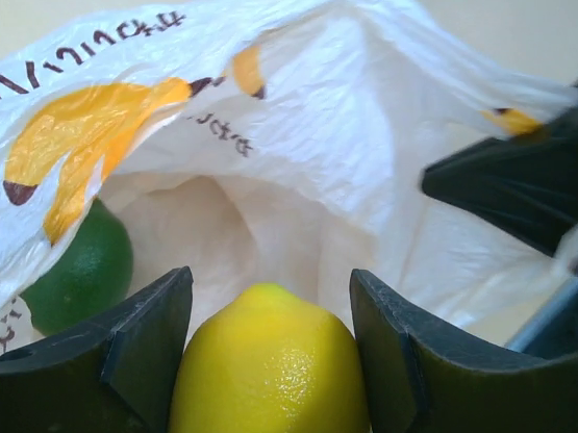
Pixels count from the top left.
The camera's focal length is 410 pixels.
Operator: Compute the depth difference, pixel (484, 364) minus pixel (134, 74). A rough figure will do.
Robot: That's about -4 in.
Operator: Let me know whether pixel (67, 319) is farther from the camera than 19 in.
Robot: no
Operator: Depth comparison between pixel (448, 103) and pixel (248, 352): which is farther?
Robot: Pixel (448, 103) sits farther back.
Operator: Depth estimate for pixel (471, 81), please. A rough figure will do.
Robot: Its depth is about 7 in.
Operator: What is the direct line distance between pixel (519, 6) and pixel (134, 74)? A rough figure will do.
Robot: Best guess: 18 in.
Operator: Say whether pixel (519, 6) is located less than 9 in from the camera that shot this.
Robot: no
